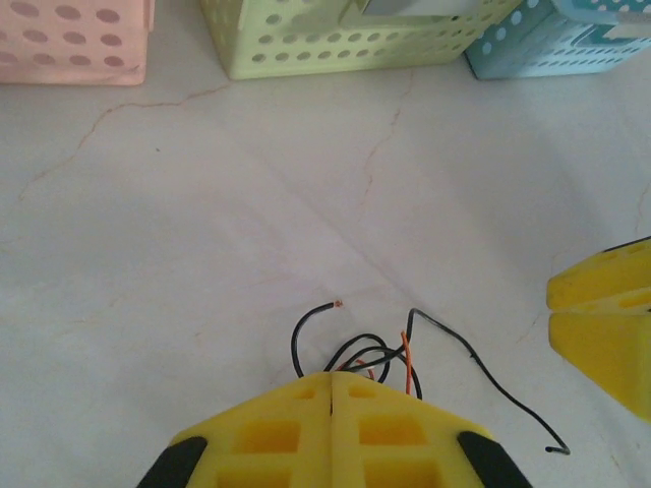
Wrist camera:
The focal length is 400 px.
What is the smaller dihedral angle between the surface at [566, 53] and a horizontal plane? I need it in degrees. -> About 82°.
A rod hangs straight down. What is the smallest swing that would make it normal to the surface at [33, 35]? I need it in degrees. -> About 82°.
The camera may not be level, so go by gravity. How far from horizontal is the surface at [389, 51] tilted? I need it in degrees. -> About 81°.
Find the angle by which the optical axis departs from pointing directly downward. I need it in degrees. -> About 28°.
